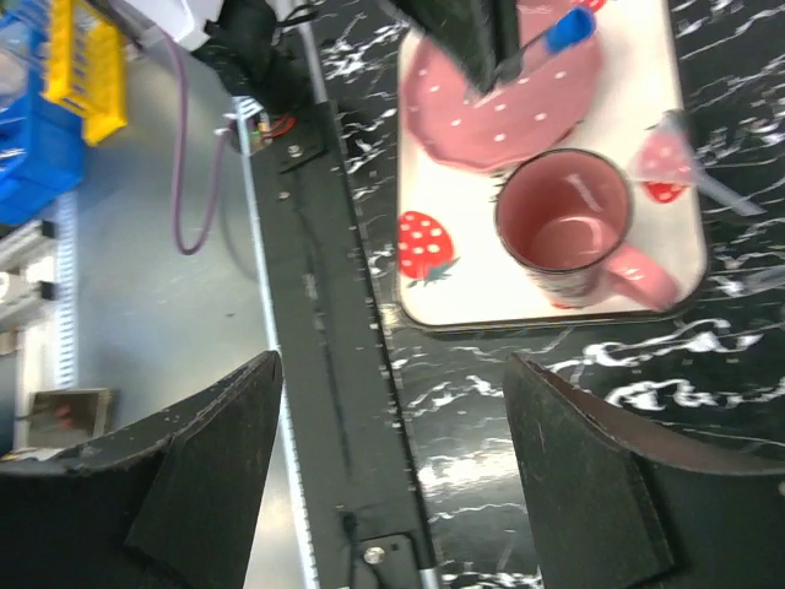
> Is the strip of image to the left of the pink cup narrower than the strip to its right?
no
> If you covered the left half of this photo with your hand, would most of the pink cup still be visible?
yes
